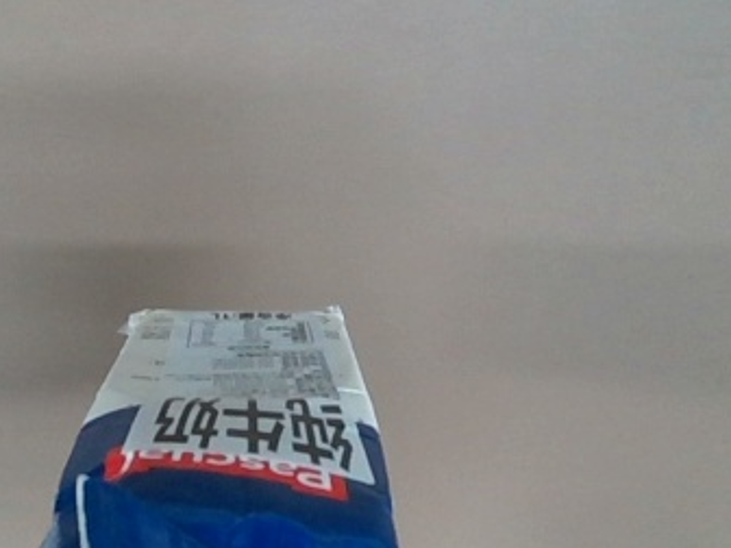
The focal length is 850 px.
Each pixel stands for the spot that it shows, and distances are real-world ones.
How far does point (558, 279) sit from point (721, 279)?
9.7 centimetres

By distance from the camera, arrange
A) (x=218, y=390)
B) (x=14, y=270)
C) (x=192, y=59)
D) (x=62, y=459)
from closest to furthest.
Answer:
1. (x=218, y=390)
2. (x=192, y=59)
3. (x=14, y=270)
4. (x=62, y=459)

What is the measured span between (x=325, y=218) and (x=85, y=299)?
15.5 centimetres

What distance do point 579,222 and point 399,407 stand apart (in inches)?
6.20

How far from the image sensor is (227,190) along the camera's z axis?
489mm

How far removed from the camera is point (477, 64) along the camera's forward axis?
0.48 m

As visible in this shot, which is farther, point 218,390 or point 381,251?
point 381,251

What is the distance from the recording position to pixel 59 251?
493mm

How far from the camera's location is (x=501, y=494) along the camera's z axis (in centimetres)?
56.9

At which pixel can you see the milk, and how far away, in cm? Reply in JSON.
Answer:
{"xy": [238, 522], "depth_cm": 12.9}

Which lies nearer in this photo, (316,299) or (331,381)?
(331,381)

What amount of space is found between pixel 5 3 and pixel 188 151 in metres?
0.12

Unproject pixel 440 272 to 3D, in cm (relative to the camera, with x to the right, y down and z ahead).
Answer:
(4.3, 0.0, 51.4)

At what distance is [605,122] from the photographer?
493mm

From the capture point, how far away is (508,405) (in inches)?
21.53

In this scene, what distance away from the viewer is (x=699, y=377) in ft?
1.80

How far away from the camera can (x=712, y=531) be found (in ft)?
1.93

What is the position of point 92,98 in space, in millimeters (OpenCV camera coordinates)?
(-153, -98, 467)
